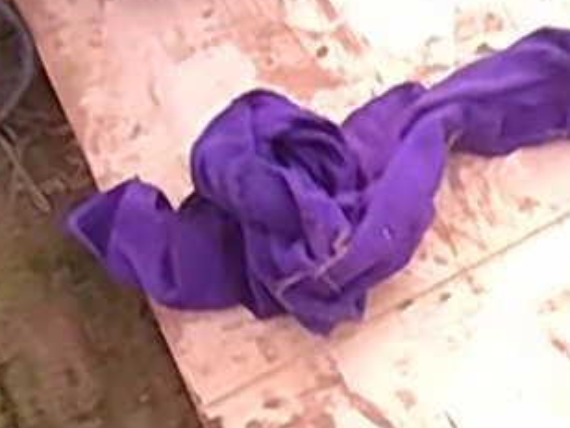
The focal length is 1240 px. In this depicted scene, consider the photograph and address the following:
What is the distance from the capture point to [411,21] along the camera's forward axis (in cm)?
75.5

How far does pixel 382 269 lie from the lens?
643 millimetres

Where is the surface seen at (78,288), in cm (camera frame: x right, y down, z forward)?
(-12.0, 4.4, 75.0)

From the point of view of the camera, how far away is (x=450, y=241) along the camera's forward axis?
67.3 cm

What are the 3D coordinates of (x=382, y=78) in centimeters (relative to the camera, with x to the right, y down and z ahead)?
(5.9, -8.1, 74.2)

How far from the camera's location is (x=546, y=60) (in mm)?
684

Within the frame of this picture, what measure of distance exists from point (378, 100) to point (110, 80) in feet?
0.586

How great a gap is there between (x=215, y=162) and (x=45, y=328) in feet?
0.555

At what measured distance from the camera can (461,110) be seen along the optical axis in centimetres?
67.1

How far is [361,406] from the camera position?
640mm

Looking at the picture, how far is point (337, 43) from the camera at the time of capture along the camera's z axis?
0.761 meters

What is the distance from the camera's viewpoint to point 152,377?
70.0 cm

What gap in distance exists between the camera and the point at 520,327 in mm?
642

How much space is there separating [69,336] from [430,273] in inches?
8.37

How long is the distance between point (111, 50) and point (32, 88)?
0.058 metres

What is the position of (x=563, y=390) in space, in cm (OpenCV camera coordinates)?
(14.1, 8.9, 61.9)
